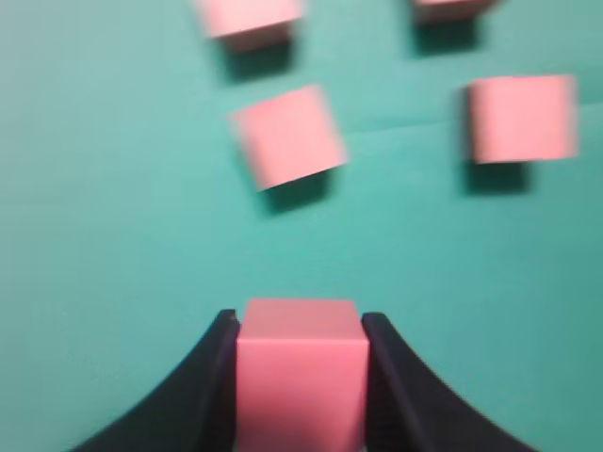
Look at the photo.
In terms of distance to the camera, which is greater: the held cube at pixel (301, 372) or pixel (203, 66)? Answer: pixel (203, 66)
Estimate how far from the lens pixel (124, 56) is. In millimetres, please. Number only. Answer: 197
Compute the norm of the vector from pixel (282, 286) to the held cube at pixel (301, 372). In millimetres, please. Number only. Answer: 106
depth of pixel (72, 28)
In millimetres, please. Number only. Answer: 197
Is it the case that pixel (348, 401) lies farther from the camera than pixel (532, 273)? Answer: no
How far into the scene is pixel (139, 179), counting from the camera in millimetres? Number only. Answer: 204
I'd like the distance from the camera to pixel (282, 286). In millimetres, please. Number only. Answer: 209
